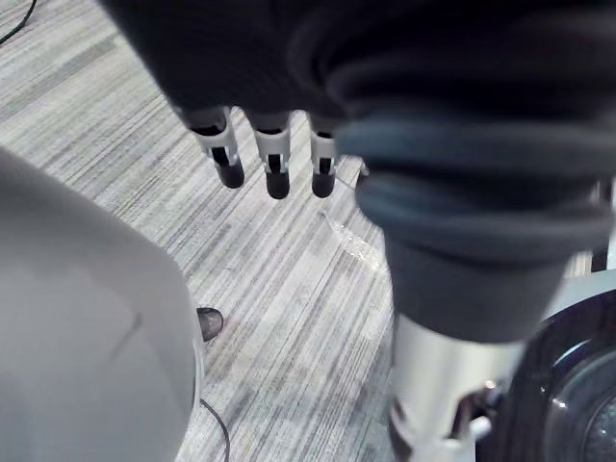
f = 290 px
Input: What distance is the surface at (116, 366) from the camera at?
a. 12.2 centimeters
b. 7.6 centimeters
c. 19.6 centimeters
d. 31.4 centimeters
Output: a. 12.2 centimeters
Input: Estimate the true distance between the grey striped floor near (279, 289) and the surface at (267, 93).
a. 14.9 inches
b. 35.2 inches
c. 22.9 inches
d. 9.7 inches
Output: c. 22.9 inches
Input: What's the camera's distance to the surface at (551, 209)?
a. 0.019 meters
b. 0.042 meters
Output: b. 0.042 meters
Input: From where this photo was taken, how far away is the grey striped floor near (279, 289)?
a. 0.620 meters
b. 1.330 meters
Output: a. 0.620 meters
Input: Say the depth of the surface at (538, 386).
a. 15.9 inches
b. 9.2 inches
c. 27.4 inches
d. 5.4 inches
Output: a. 15.9 inches
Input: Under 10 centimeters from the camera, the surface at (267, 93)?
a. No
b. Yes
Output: b. Yes
